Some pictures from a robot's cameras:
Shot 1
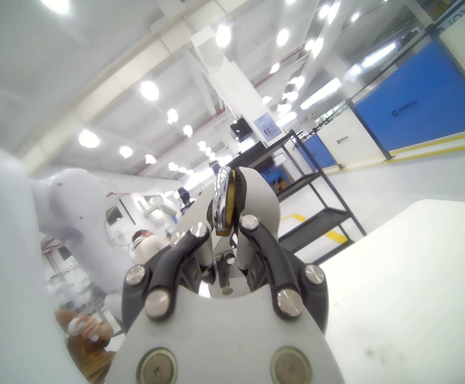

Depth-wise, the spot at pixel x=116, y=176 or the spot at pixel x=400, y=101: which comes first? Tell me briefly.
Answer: The nearer one is the spot at pixel x=400, y=101.
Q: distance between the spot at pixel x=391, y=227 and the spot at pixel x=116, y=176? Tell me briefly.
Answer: Best guess: 6.25 m.
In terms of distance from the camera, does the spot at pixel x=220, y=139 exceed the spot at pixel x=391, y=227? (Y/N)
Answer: Y
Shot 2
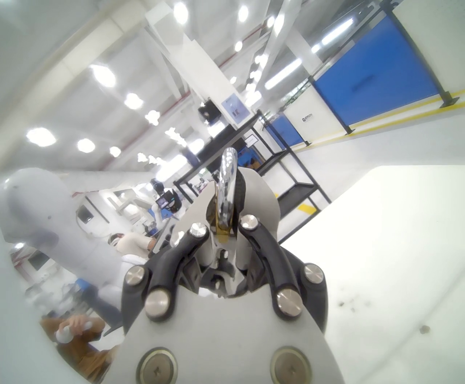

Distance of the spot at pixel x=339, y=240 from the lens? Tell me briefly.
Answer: The spot at pixel x=339, y=240 sits about 0.45 m away.
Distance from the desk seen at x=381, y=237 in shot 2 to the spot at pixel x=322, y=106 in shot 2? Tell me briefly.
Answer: Around 3.15 m, point to point.
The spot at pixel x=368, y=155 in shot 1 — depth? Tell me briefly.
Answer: It's roughly 2.84 m from the lens.
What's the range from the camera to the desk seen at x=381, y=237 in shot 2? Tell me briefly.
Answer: 0.37 m, roughly.
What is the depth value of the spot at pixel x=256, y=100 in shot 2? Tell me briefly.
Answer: It's roughly 6.09 m from the lens.
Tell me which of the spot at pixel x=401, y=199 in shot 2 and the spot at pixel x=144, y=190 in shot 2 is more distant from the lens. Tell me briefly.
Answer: I'd go with the spot at pixel x=144, y=190 in shot 2.
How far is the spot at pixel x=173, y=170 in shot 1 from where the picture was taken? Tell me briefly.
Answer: Its depth is about 6.37 m.
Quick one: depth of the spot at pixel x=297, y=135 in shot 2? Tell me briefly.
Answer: The depth is 4.14 m.
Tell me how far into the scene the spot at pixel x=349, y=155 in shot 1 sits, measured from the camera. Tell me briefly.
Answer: Its depth is about 3.29 m.
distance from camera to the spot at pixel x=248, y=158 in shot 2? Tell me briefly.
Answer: The depth is 5.06 m.
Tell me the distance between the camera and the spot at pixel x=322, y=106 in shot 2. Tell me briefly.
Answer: About 2.90 m.
